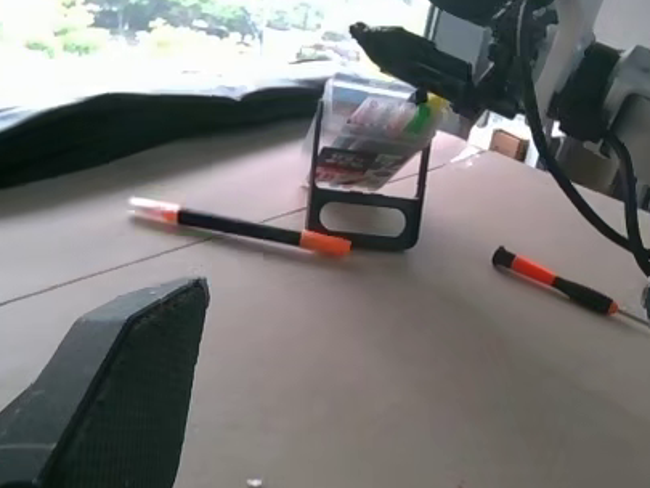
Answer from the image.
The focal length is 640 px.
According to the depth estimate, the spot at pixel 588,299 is 0.40 metres from the camera.
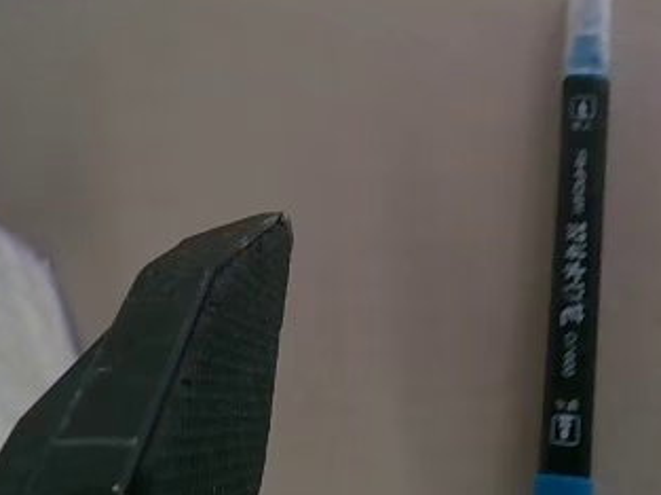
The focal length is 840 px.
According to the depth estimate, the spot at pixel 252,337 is 0.09 metres from the camera.
